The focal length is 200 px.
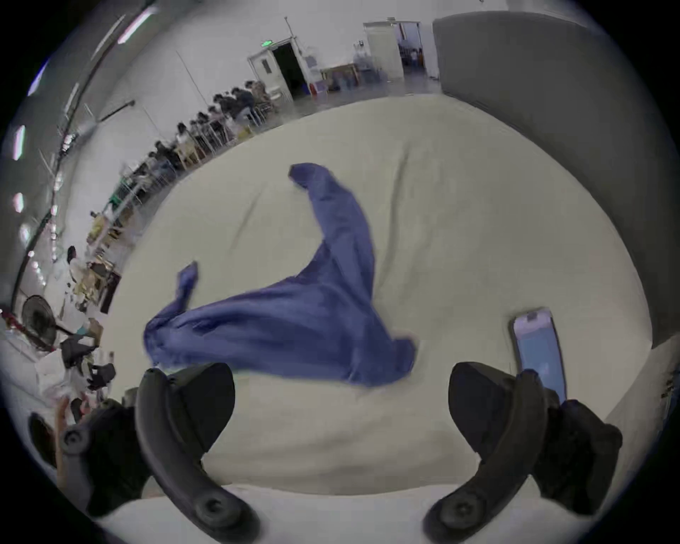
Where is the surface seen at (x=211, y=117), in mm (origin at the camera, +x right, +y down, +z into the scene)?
(-3079, -3708, 3212)

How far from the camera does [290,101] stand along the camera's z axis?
486.7 cm

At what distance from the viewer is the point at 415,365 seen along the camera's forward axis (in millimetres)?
217

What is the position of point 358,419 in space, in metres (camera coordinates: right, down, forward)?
(0.022, 0.177, 0.201)

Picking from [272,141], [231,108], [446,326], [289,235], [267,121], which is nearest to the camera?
[446,326]

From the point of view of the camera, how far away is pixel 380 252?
309 millimetres

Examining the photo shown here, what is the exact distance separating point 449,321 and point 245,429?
0.327 meters

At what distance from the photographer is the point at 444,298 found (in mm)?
246

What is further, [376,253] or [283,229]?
[283,229]

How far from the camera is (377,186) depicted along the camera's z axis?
1.302ft

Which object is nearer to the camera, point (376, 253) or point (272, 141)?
point (376, 253)

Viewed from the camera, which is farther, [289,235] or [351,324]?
[289,235]

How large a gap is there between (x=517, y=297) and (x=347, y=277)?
254 mm

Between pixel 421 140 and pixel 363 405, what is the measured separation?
64.2 centimetres

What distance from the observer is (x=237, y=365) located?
0.267 m

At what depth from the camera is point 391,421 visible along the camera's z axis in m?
0.190

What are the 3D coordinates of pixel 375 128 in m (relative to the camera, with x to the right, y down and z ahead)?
(0.126, -0.510, 0.591)

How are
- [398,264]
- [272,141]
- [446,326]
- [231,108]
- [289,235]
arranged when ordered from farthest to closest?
[231,108]
[272,141]
[289,235]
[398,264]
[446,326]

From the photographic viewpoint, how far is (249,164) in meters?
0.711

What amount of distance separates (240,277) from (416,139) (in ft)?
1.957

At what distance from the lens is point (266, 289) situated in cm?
31.8

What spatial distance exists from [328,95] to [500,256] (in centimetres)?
648.8

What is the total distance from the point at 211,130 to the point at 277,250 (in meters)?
5.560
